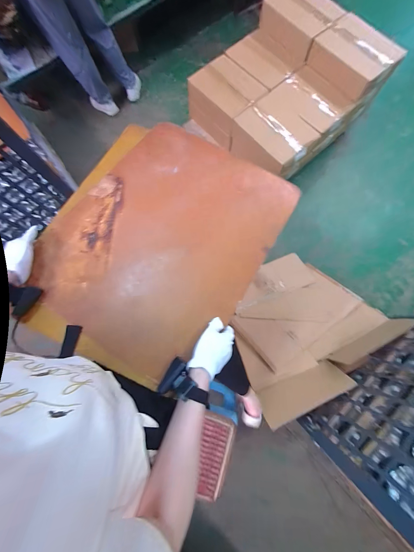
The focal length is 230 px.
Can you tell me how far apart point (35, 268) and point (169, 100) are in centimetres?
180.4

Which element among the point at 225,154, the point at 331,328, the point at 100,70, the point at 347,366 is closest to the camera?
the point at 225,154

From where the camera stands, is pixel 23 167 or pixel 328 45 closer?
pixel 23 167

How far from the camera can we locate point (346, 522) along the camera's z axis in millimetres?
1126

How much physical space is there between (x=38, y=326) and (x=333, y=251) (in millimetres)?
1659

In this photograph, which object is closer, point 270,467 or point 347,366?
point 347,366

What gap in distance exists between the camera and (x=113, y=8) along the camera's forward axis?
1435 mm

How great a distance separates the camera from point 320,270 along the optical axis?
4.930 ft

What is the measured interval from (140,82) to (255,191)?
5.927 ft

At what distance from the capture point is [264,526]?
3.970ft

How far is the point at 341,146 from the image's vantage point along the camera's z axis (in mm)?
1705

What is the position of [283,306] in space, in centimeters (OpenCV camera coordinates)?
(45.1, 17.5, 134.9)

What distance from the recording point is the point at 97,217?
593 mm

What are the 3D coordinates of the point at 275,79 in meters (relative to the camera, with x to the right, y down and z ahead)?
(0.434, -1.242, 1.428)

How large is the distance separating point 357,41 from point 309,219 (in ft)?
3.253

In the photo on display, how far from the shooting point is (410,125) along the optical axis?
1735mm

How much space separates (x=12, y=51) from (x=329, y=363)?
7.708 ft

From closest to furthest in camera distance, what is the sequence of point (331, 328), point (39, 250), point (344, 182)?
point (39, 250)
point (331, 328)
point (344, 182)

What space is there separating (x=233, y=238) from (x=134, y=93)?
1.824 metres

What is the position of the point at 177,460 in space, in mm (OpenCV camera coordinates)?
(-48, 293, 366)

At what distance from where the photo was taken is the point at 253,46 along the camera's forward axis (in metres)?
1.401

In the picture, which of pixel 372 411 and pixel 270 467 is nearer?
pixel 372 411

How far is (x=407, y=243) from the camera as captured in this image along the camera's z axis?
1.547m
